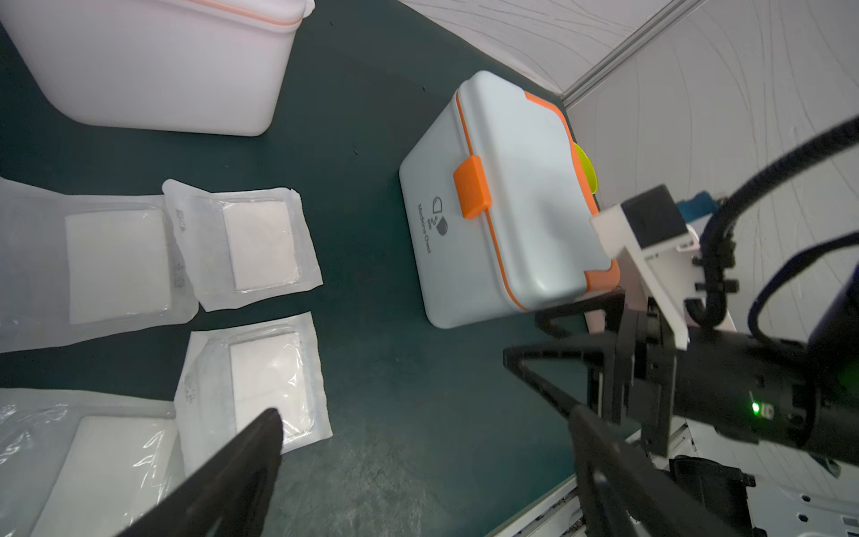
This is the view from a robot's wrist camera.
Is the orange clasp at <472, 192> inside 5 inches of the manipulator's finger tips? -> No.
